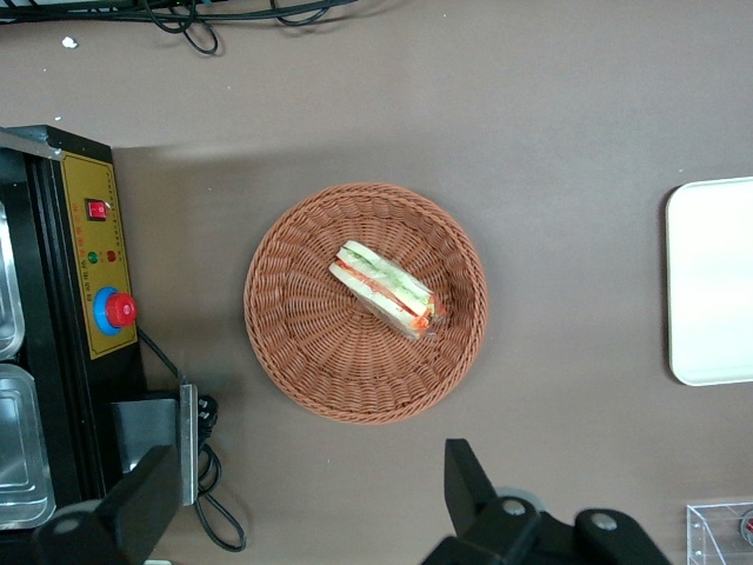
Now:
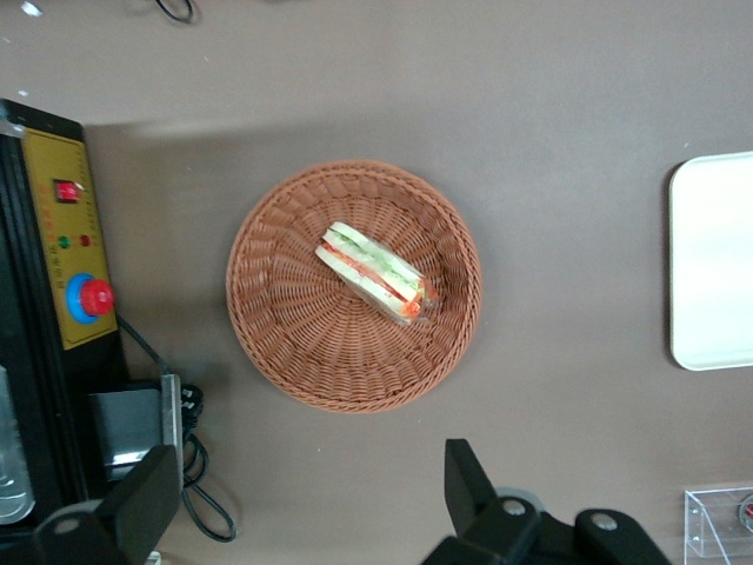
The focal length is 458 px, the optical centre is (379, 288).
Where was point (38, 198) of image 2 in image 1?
[71, 216]
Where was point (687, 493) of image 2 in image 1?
[689, 507]
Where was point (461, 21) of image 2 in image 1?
[468, 54]
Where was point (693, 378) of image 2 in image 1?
[692, 393]
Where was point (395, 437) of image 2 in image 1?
[403, 448]
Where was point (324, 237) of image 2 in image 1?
[337, 254]
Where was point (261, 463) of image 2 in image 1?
[272, 473]
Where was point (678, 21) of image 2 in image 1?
[670, 57]
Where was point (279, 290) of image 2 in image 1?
[293, 304]
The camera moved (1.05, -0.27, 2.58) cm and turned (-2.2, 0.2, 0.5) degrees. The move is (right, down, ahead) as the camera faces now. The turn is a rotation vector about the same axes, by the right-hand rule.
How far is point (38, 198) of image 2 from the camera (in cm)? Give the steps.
Same point in image 1: (71, 216)
Lens distortion: small
With the camera's turn undone = (71, 216) rotated by (2.2, -0.2, -0.5) degrees = (66, 200)
Disparity in x = 66 - 38 = 28 px
Pixels from centre = 66 - 379 = -313 px
Depth = (focal length · move right - pixels from centre · move ahead) / disparity = (458 · 1.05 - (-313) · 2.58) / 28 = (480.9 - (-807.54)) / 28 = 1288.44 / 28 = 46.0 cm
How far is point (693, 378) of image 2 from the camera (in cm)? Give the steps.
Same point in image 1: (692, 393)
Lens distortion: small
With the camera's turn undone = (692, 393) rotated by (2.2, -0.2, -0.5) degrees = (688, 372)
Disparity in y = 372 - 378 = -6 px, too small to triangulate
Estimated depth ≈ 58.5 cm
